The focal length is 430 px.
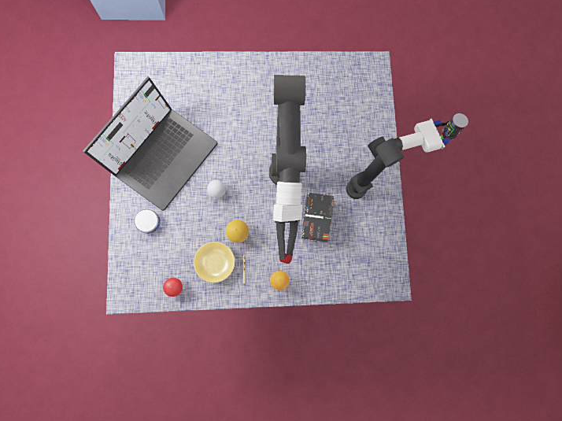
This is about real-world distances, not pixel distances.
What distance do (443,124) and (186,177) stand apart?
0.927 metres

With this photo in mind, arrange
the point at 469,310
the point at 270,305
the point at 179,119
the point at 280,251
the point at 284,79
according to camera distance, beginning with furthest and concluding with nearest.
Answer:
the point at 469,310 > the point at 179,119 > the point at 270,305 > the point at 280,251 > the point at 284,79

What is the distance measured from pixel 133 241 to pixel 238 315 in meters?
0.879

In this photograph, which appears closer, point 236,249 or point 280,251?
point 280,251

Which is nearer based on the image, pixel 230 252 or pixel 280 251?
pixel 280 251

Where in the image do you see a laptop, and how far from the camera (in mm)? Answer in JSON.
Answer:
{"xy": [150, 146], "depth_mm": 1619}

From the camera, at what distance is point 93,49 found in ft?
8.252

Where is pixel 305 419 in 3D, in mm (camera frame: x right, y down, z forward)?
(126, 1062, 2165)

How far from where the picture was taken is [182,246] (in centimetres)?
156.2

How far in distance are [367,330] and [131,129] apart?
1.536 m

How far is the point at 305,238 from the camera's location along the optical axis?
154.6cm

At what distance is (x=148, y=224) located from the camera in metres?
1.538

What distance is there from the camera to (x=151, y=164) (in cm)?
160.4

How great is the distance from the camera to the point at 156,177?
1.596 metres

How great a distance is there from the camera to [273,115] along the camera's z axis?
65.91 inches

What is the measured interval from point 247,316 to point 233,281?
2.532 feet

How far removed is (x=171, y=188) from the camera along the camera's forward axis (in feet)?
5.218

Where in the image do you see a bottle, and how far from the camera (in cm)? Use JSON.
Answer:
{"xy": [455, 126], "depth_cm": 137.7}

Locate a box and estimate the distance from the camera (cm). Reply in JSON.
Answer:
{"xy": [317, 217], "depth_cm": 153.5}

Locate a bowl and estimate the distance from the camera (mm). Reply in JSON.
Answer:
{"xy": [214, 262], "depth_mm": 1551}

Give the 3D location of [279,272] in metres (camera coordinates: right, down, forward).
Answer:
(-0.004, 0.218, 1.504)
